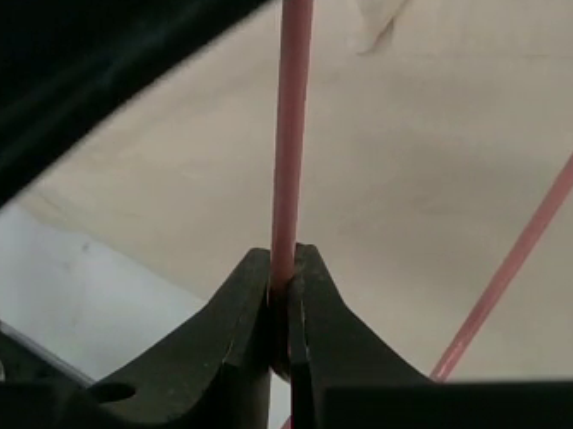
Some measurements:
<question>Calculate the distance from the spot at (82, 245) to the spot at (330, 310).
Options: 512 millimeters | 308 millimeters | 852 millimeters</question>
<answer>512 millimeters</answer>
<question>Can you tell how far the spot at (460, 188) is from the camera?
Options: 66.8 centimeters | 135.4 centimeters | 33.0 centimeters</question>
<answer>33.0 centimeters</answer>
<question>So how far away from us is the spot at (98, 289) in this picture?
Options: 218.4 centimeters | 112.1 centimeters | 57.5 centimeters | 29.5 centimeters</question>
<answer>57.5 centimeters</answer>
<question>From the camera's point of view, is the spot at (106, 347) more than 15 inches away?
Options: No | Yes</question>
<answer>Yes</answer>
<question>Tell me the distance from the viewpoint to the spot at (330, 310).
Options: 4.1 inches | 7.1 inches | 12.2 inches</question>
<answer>4.1 inches</answer>
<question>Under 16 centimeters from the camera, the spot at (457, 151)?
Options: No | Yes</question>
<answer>No</answer>
